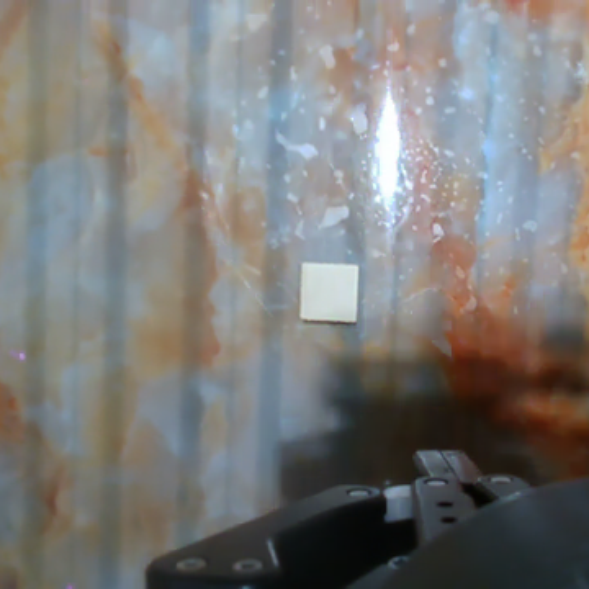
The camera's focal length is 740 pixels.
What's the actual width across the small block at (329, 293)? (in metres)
approx. 0.030 metres
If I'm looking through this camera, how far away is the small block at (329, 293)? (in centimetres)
approx. 38.4 centimetres
